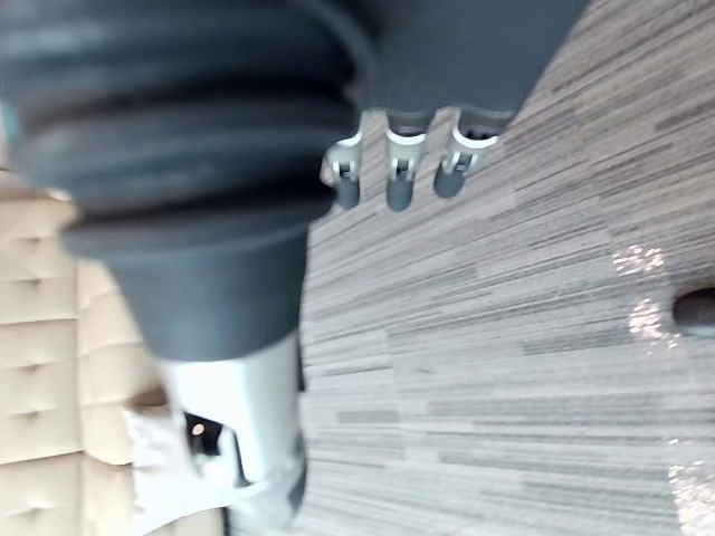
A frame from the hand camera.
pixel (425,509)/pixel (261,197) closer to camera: Pixel (261,197).
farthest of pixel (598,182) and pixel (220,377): Pixel (598,182).
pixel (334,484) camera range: 89.7 cm.
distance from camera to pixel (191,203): 4.7 cm.
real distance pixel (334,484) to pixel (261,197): 101.3 cm.
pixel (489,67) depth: 6.3 cm.
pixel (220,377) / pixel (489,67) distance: 8.0 cm.
